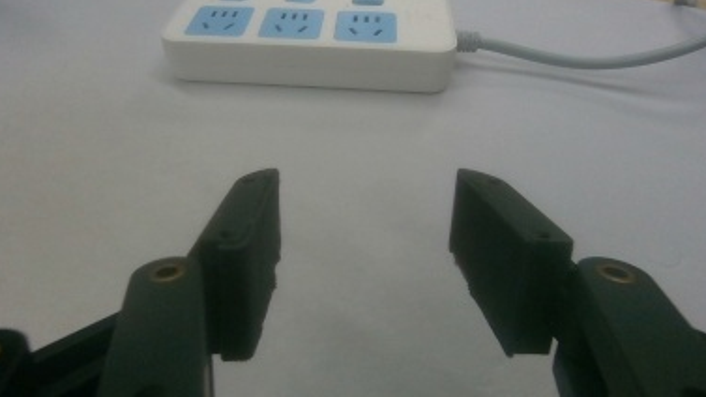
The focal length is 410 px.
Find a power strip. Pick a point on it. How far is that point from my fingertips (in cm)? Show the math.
Where the fingertips would meet: pixel (363, 195), depth: about 11.2 cm
Power strip: pixel (330, 38), depth: about 22.3 cm
Forward = object depth - fingertip depth = 22.3 - 11.2 = 11.1 cm
Right of the fingertips: about -0.9 cm
Down from the fingertips: about -8.0 cm
Distance = sqrt(forward^2 + right^2 + down^2) = sqrt(11.1^2 + (-0.9)^2 + (-8.0)^2) = 13.7 cm
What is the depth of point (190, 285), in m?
0.064
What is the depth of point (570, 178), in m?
0.197
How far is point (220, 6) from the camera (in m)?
0.248
